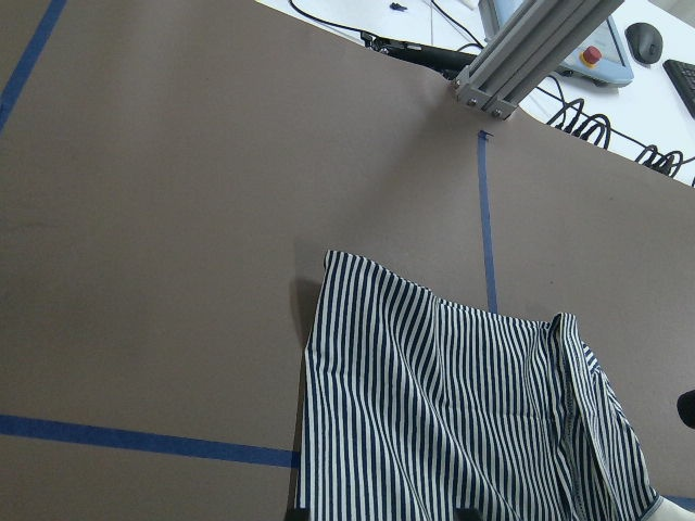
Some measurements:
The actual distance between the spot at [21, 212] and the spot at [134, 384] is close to 13.1 centimetres.
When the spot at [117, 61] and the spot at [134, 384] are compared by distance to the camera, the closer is the spot at [134, 384].
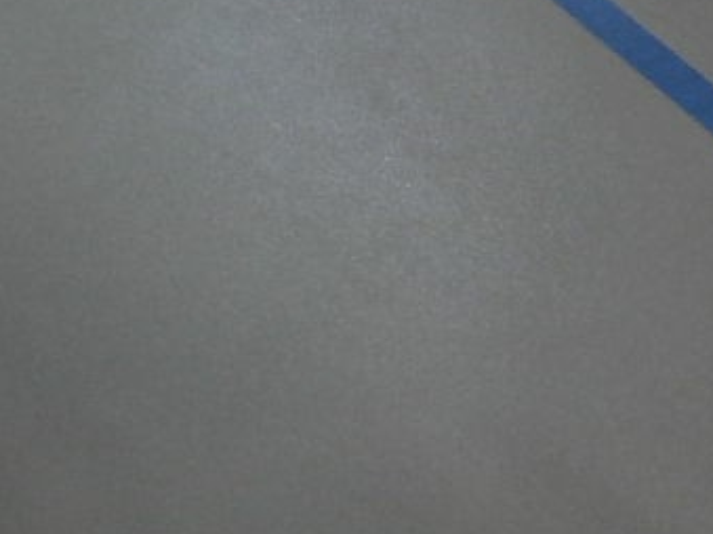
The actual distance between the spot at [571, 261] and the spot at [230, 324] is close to 8.7 centimetres.
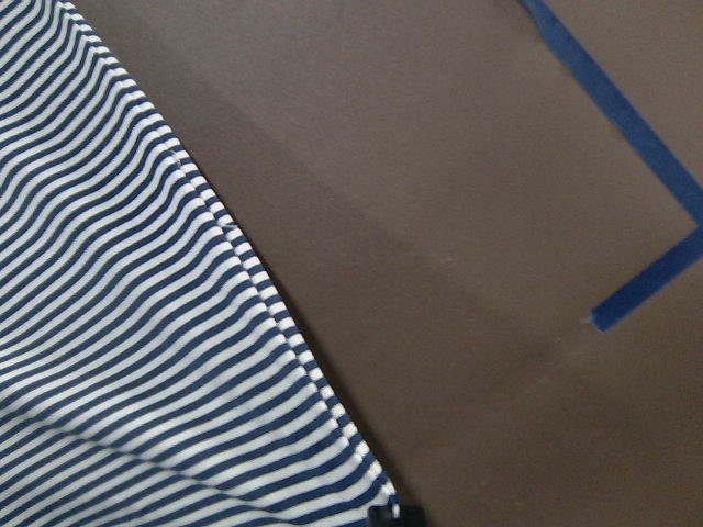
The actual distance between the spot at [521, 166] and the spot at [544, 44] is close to 4.9 centimetres.
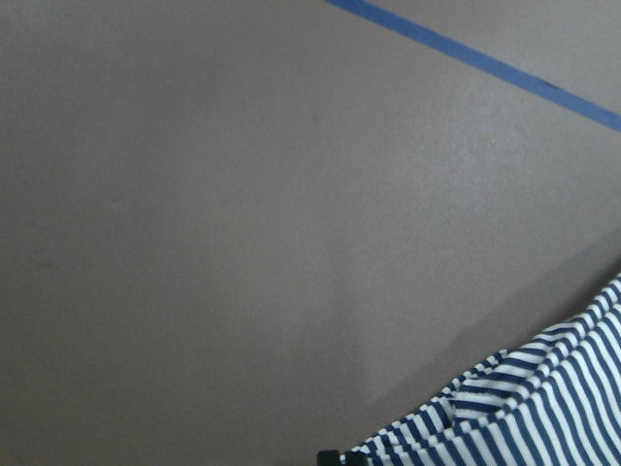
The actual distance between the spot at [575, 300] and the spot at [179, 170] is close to 20.2 centimetres.
